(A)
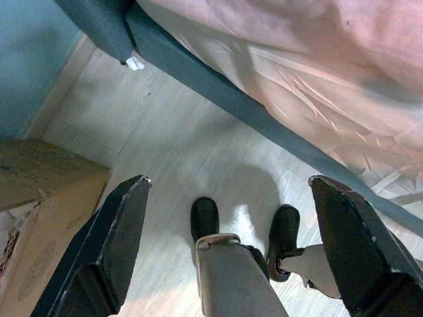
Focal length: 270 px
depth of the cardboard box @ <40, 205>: 35.3 centimeters.
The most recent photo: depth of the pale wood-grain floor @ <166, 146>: 62.9 centimeters.
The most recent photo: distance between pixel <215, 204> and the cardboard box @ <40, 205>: 37.8 centimeters.
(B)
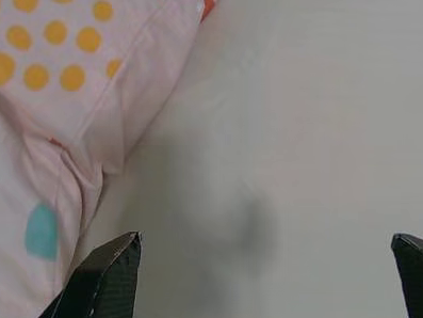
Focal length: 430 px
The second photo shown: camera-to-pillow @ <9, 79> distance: 22.6 centimeters.
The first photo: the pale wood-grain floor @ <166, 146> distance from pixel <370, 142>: 43.7 centimeters.
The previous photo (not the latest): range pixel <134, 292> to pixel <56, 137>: 40.1 centimeters.
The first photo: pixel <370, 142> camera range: 29.6 centimeters.
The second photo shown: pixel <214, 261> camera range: 26.6 centimeters.
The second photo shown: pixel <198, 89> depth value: 30.5 centimeters.
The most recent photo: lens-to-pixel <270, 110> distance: 29.4 centimeters.
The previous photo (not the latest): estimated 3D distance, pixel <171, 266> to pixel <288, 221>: 29.6 centimeters.
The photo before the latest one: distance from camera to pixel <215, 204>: 64.7 centimeters.
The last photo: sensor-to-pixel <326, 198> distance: 26.8 centimeters.
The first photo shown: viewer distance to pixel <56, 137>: 61.1 centimeters.
